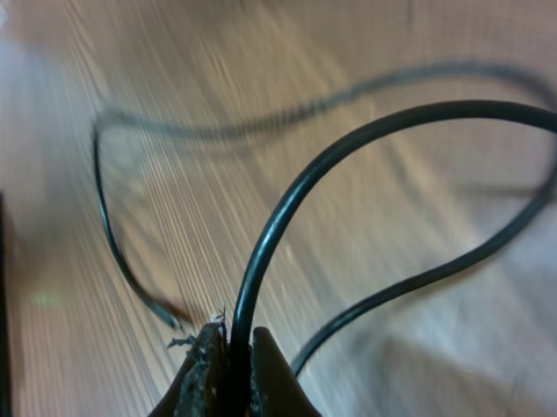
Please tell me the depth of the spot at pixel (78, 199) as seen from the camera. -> It's 33.5 centimetres away.
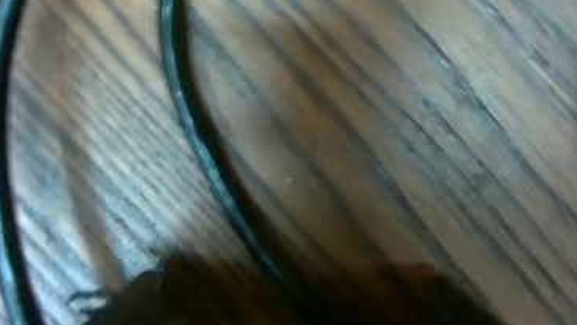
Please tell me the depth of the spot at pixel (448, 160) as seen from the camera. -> It's 9.5 centimetres away.
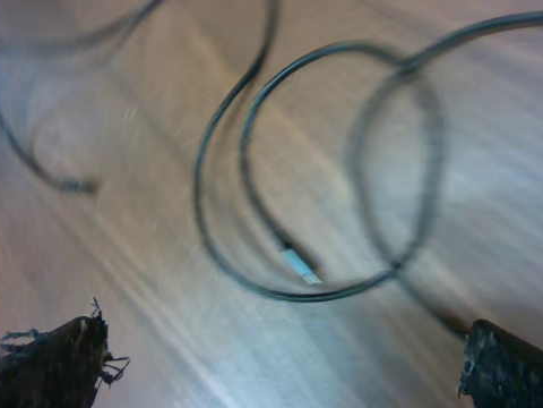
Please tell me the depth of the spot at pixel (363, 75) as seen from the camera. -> It's 22.3 centimetres away.
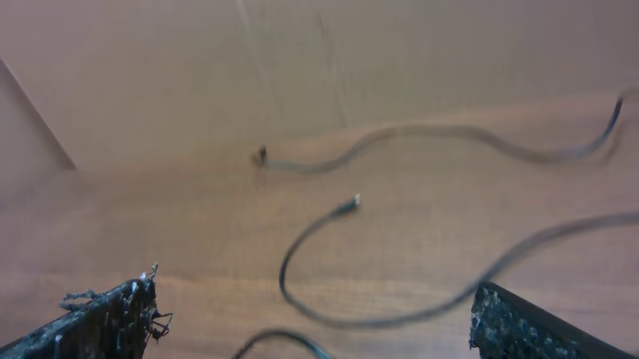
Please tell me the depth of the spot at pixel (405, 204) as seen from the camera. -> It's 38.4 centimetres away.
